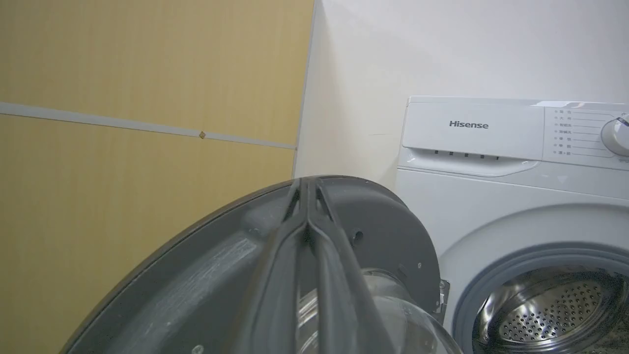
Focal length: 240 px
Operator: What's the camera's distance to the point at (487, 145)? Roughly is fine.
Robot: ~388 millimeters
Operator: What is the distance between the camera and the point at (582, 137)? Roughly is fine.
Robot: ~342 millimeters
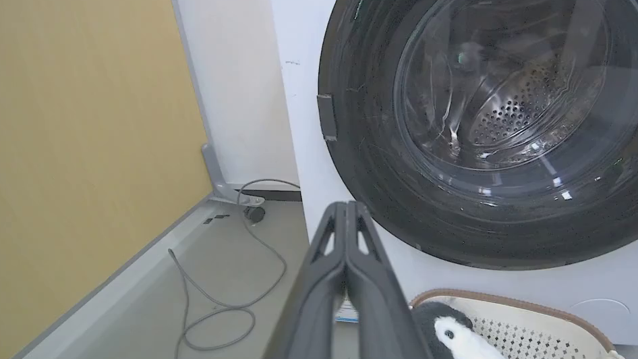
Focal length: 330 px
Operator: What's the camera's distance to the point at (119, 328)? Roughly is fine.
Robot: ~814 millimeters
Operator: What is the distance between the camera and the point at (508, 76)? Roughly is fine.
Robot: ~424 millimeters
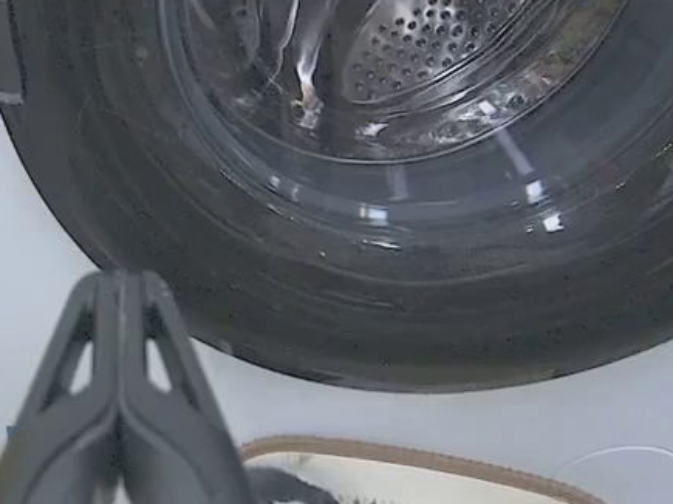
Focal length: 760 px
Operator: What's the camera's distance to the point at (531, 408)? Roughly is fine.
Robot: ~607 millimeters
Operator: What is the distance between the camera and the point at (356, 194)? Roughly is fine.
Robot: ~525 millimeters
